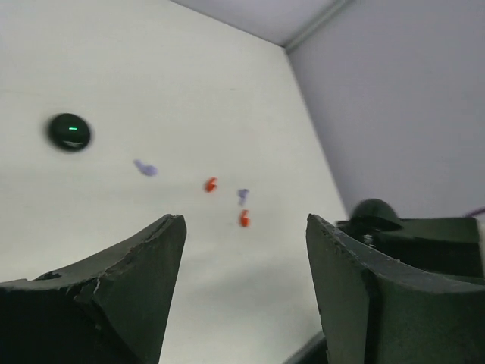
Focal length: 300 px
Input: Test item: indicate whether the lilac earbud at (147, 170) is located left or right of the gripper.
Output: Left
Input: How far forward of the tool tip is the lilac earbud at (147, 170), along the tool axis? Report lengths in millimetres. No need to be exact.
Output: ~203 millimeters
